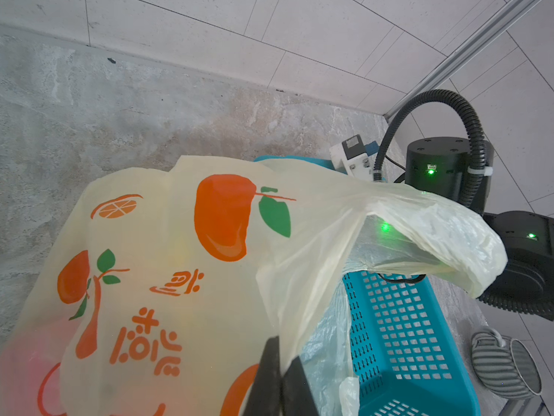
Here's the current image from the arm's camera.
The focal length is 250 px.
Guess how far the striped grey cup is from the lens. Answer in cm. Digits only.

47.8

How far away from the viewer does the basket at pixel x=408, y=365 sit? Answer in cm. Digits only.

38.0

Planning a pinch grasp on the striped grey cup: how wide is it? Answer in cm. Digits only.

11.9

